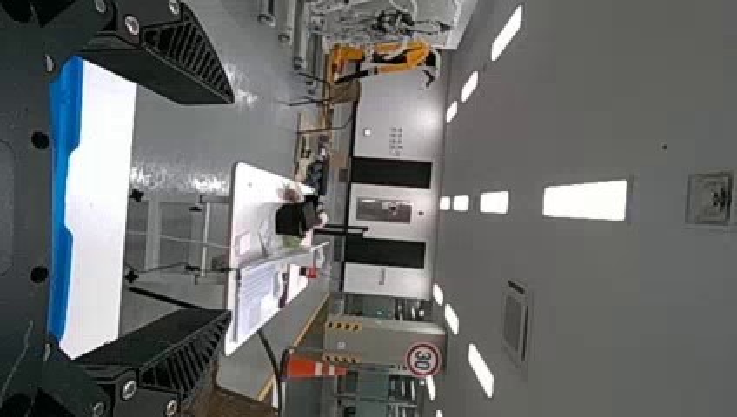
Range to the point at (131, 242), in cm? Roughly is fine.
Estimated at 178 cm.
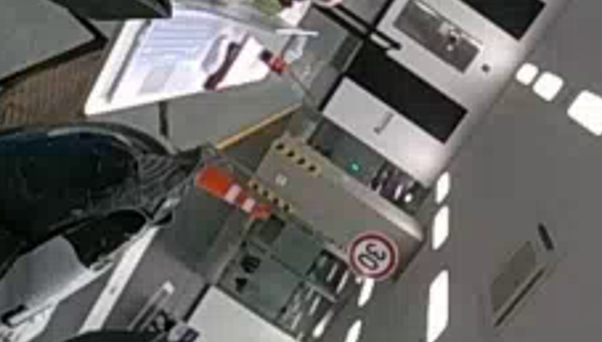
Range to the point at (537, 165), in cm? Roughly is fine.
Estimated at 524 cm.
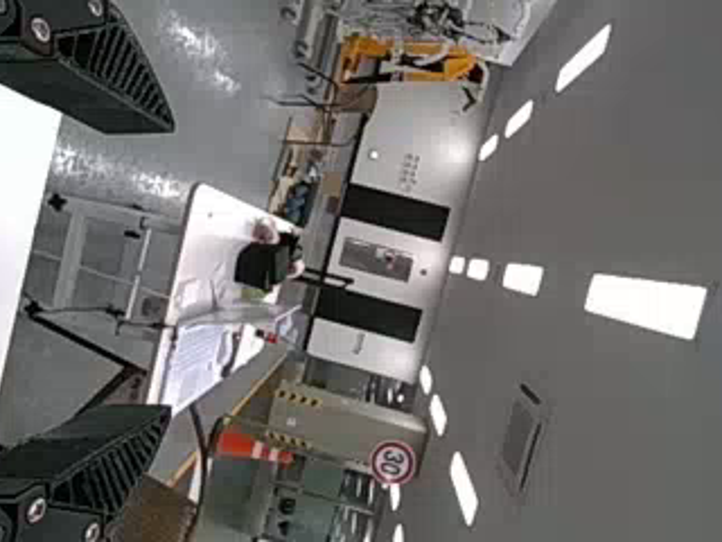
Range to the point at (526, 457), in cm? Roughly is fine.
Estimated at 391 cm.
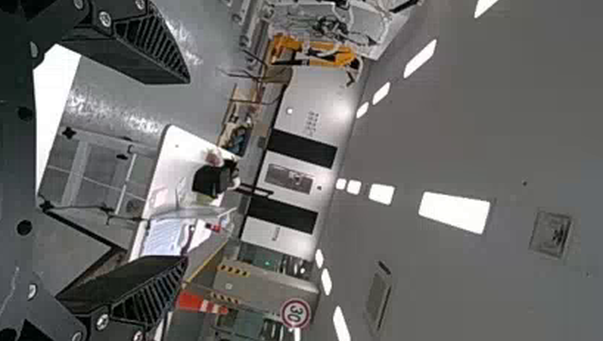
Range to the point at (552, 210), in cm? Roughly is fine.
Estimated at 192 cm.
